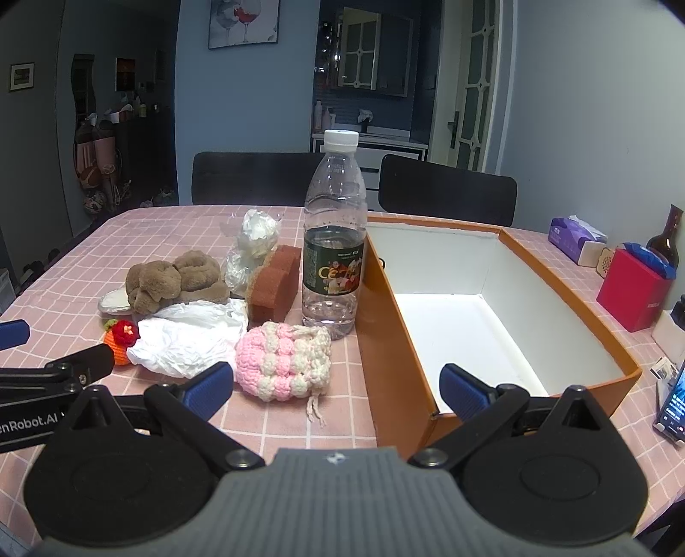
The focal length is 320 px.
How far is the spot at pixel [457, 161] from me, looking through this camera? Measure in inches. 69.2 inches.
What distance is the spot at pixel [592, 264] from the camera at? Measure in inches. 24.2 inches.
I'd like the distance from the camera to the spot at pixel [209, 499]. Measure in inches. 1.9 inches.
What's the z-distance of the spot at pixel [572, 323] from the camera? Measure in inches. 10.4 inches.
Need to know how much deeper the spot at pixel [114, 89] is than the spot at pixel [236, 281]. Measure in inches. 68.3 inches.
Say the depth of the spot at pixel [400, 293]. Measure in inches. 17.5 inches.
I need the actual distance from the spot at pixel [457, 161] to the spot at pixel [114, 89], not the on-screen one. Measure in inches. 125.4 inches.
